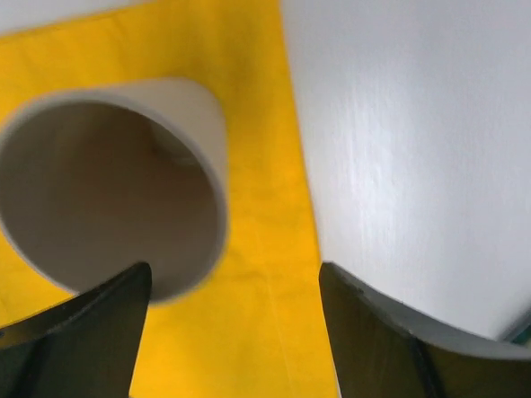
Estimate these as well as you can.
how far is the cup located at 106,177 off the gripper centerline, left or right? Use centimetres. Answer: Should be 6.9 centimetres to the left.
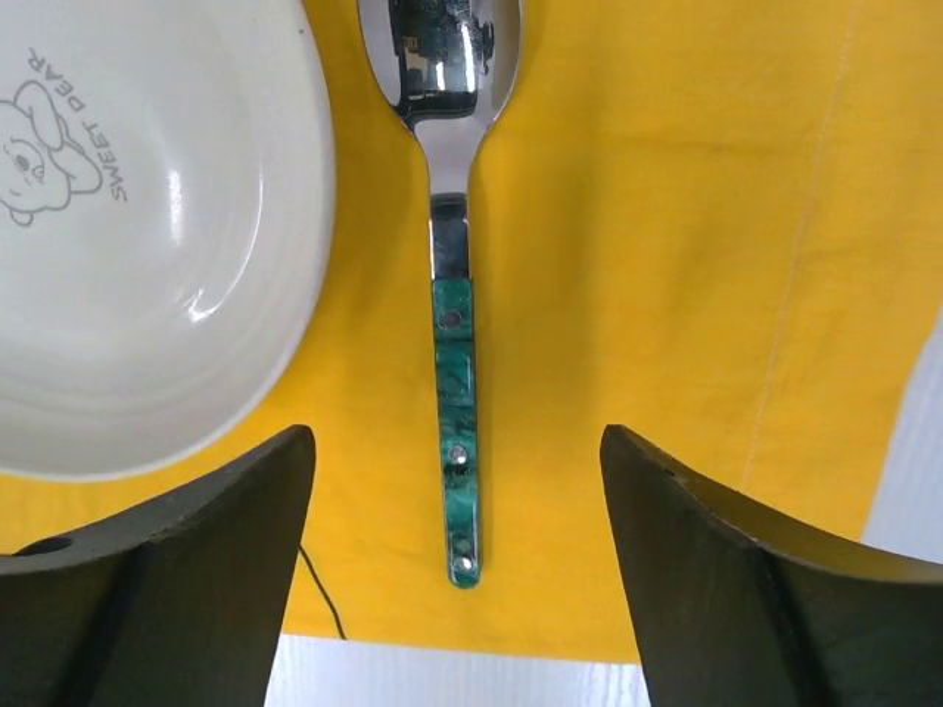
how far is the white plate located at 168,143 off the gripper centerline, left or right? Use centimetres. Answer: Should be 8.5 centimetres to the left.
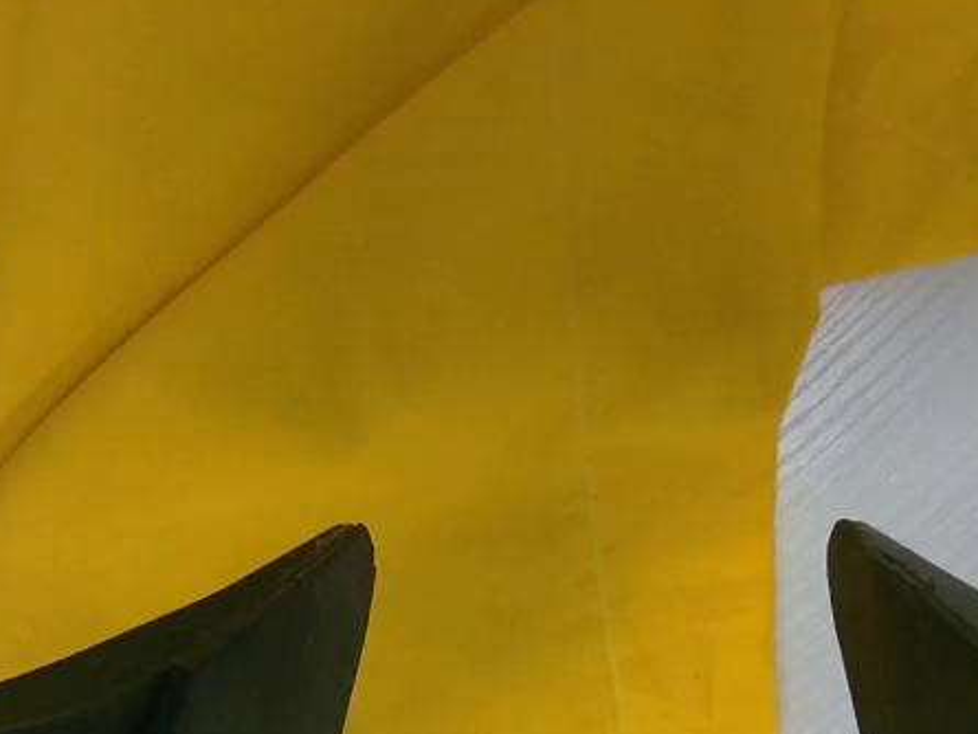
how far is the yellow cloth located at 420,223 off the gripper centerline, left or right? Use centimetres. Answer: Should be 3.2 centimetres to the left.
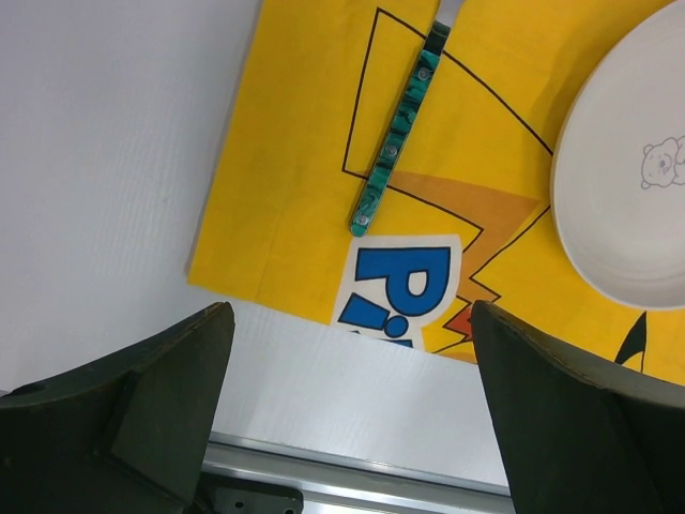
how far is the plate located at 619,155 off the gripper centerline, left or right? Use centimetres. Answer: Should be 17.7 centimetres to the right.
